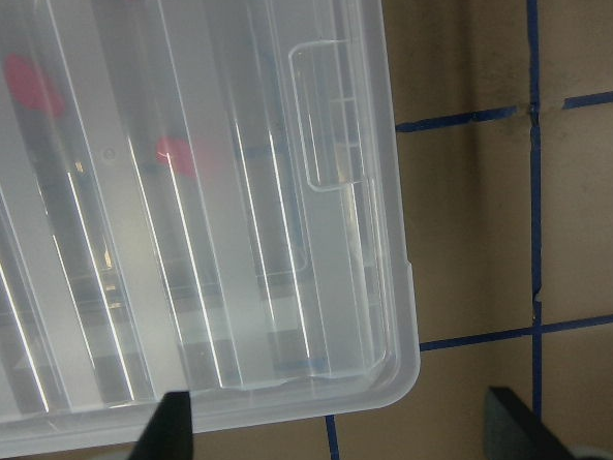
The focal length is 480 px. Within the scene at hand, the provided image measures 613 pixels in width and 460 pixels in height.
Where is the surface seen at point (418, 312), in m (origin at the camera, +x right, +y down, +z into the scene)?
(0.121, 0.089, 0.519)

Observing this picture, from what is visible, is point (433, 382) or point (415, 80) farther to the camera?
point (433, 382)

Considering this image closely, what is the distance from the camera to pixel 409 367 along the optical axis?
13.10 inches

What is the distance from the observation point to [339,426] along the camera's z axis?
0.556 metres

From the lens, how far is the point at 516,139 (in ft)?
1.538

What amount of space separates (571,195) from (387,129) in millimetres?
298

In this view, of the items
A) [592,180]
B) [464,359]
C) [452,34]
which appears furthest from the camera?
[464,359]

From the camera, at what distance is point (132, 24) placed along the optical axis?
0.340 m

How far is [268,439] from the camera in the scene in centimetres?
55.7

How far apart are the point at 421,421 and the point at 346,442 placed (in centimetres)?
9.0

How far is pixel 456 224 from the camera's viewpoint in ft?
1.612

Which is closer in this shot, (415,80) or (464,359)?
(415,80)

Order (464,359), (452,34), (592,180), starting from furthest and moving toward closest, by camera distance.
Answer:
1. (464,359)
2. (592,180)
3. (452,34)

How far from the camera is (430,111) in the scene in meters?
0.459

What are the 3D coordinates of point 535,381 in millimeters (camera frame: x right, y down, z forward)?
(261, 173, 547)

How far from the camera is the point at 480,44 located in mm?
443

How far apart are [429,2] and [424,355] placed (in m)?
0.361

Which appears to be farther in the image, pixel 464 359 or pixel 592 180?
pixel 464 359

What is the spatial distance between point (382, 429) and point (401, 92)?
0.377m

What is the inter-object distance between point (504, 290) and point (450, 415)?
16.1 cm

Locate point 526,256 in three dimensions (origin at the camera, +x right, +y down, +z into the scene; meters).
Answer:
(0.231, 0.028, 0.504)

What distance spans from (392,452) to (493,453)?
474 millimetres

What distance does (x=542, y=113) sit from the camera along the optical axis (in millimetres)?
462
